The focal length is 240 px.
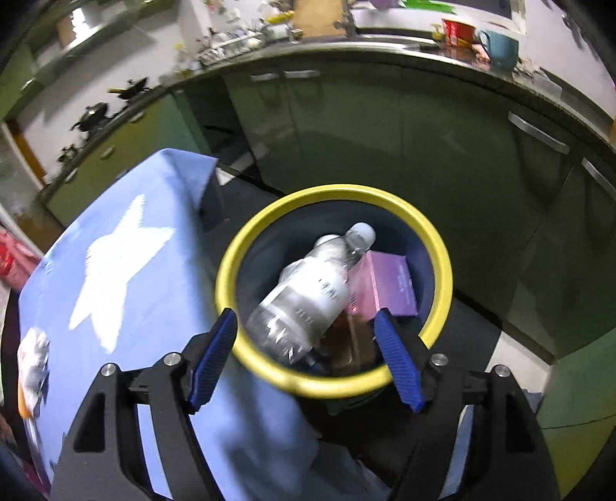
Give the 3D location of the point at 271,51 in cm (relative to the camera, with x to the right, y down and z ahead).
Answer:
(-11.6, -68.6, 58.7)

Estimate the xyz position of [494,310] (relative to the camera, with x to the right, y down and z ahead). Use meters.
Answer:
(0.698, 0.213, 0.651)

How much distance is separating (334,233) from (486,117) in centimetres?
39.7

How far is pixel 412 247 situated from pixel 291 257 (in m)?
0.163

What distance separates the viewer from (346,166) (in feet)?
2.432

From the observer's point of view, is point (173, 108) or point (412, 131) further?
point (173, 108)

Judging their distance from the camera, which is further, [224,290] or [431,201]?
[431,201]

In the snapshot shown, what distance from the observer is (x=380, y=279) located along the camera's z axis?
0.806 feet

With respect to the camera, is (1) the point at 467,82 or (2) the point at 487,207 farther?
(2) the point at 487,207

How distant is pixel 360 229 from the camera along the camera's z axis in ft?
0.904

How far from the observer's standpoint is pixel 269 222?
0.286 m

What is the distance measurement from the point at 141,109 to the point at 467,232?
1981mm

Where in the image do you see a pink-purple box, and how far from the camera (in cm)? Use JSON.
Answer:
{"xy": [389, 285], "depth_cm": 24.5}

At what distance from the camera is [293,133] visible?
0.792 m

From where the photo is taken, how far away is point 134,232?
25.1cm

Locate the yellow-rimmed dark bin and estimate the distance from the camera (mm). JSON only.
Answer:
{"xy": [442, 269], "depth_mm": 192}

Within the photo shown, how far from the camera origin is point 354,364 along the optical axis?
206 millimetres

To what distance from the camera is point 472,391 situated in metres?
0.056

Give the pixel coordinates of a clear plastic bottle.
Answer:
[308, 296]

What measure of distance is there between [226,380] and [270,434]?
51 millimetres
